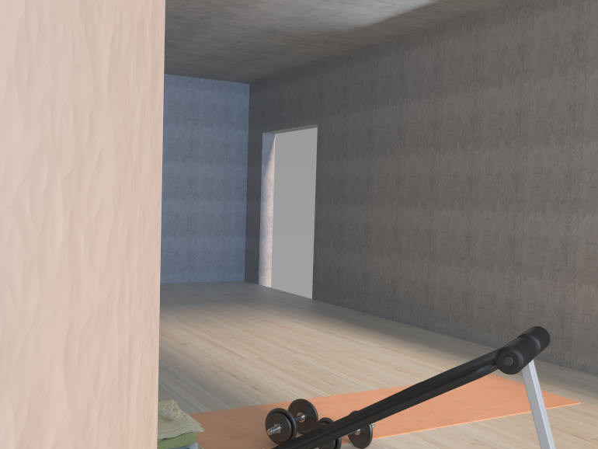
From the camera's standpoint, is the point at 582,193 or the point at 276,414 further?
the point at 582,193

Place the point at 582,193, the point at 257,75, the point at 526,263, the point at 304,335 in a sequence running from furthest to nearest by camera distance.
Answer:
the point at 257,75 → the point at 304,335 → the point at 526,263 → the point at 582,193

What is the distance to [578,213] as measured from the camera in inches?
194

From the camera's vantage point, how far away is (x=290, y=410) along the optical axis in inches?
133

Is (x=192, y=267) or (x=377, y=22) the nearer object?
(x=377, y=22)

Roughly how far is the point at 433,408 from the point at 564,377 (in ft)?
4.44

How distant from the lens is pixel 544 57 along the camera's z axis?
522 cm

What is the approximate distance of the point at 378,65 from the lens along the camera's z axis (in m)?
7.04

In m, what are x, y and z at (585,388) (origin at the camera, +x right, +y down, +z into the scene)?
(1.85, 1.06, 4.45)

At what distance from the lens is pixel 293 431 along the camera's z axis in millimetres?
3150

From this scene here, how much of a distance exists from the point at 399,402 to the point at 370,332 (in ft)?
13.1

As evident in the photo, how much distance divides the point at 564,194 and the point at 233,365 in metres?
2.68

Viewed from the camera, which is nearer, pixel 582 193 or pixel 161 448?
pixel 161 448

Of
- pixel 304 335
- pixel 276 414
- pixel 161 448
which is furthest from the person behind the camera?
pixel 304 335

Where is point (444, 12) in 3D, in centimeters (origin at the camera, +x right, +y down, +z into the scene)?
(122, -178, 584)

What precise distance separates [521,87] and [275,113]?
4156 mm

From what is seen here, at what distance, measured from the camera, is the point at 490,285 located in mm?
5656

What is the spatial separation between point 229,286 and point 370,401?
17.3 ft

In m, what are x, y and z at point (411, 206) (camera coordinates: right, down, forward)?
(1.07, -0.17, 6.55)

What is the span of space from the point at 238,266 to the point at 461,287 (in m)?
4.40

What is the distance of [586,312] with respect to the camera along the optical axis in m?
4.86

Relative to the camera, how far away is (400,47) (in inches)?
265

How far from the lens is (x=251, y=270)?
9588mm
